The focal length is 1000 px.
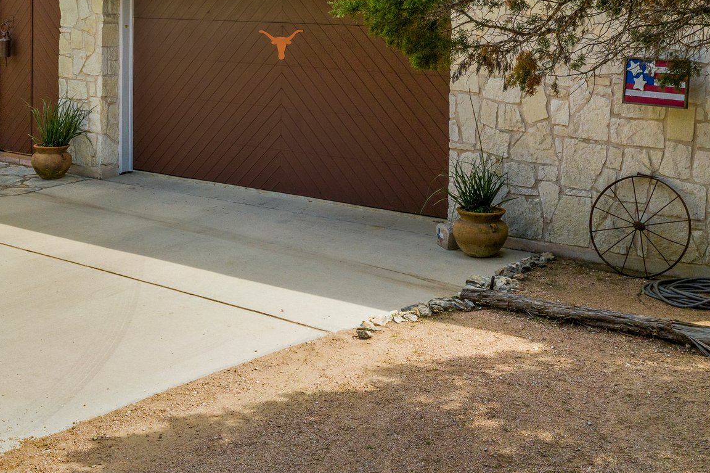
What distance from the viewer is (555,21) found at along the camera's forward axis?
502 centimetres

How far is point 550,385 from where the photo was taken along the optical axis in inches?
236

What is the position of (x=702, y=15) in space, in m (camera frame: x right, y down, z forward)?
(1.68, -1.07, 4.80)

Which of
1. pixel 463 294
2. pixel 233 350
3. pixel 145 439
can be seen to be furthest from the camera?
pixel 463 294

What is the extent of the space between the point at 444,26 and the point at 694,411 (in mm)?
2498

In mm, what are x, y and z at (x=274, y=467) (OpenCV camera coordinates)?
(-389, 1108, 4877)

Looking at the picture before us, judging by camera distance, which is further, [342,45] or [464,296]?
[342,45]

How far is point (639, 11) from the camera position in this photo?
4.83 m

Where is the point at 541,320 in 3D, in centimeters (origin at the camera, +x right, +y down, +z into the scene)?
(134, 60, 728)

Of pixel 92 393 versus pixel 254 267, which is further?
pixel 254 267

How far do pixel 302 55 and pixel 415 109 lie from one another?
1599 millimetres

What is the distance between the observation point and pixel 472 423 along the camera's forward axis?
5406 millimetres

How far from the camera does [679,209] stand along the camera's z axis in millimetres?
8170

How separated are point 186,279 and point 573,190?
3391 mm

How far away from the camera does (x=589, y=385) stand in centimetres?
598

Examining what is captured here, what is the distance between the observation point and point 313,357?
645 centimetres

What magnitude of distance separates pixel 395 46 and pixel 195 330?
270cm

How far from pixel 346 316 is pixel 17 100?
8198 millimetres

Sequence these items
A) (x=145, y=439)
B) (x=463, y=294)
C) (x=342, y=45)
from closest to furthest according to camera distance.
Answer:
(x=145, y=439) → (x=463, y=294) → (x=342, y=45)

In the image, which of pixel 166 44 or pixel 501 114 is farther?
pixel 166 44

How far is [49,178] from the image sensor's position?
1219 centimetres

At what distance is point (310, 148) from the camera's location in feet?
35.8

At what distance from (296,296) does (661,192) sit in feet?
10.2
